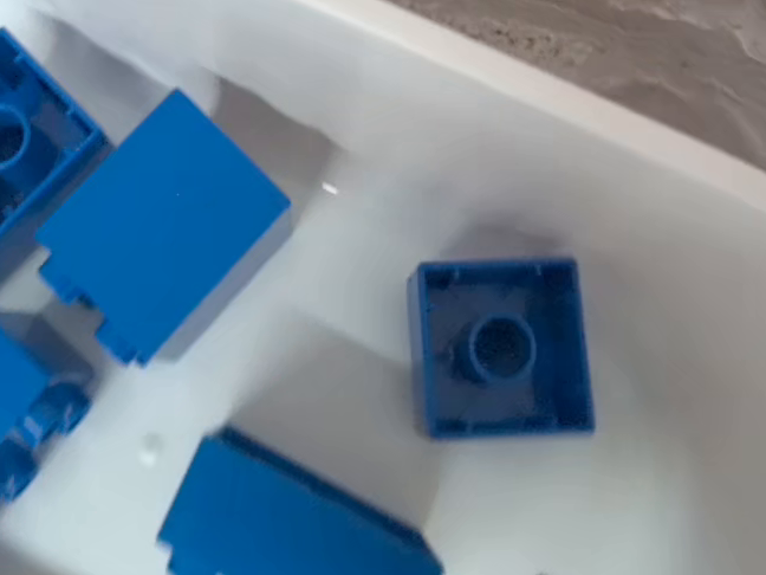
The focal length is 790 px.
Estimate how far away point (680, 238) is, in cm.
13.3
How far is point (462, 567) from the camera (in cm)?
16.8
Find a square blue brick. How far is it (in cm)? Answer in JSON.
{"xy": [179, 215], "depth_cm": 15.1}
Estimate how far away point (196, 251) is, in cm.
15.0
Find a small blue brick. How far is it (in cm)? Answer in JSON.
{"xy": [329, 566], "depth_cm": 13.9}
